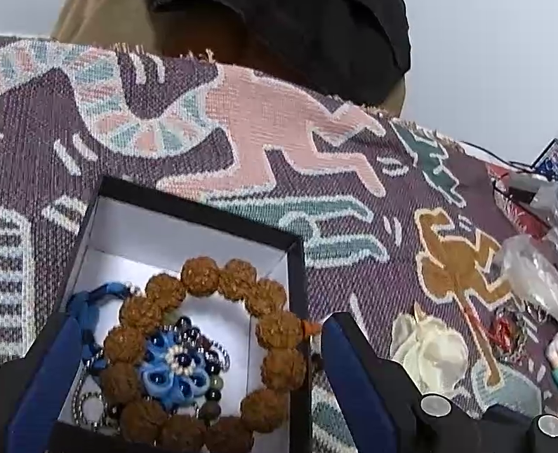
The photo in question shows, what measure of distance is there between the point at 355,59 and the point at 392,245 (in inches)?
13.13

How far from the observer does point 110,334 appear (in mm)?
168

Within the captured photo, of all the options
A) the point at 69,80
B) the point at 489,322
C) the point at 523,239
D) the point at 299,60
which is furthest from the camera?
the point at 299,60

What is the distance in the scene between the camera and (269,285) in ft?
0.609

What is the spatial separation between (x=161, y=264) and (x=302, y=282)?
0.080 metres

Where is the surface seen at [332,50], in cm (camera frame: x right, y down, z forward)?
(8.1, -24.3, 56.6)

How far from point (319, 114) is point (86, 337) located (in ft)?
1.008

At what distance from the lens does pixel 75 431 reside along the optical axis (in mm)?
117

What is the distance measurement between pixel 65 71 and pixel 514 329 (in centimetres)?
46.1

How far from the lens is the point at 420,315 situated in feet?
0.968

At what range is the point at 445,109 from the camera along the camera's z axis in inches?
43.79

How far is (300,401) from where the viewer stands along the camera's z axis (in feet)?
0.537

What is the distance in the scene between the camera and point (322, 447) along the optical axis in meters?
0.215

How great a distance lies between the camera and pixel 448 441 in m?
0.071

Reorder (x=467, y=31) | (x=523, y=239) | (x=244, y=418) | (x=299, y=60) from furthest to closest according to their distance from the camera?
(x=467, y=31)
(x=299, y=60)
(x=523, y=239)
(x=244, y=418)

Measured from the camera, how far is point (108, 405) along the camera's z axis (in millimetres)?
172

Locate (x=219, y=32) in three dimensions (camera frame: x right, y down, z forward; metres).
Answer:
(-0.073, -0.260, 0.534)

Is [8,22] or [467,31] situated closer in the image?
[467,31]

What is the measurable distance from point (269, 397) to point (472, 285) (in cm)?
29.9

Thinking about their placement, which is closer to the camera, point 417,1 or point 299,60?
point 299,60

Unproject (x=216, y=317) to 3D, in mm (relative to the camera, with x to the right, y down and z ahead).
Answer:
(-33, 50, 231)

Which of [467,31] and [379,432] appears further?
[467,31]

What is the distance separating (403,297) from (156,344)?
0.666 ft
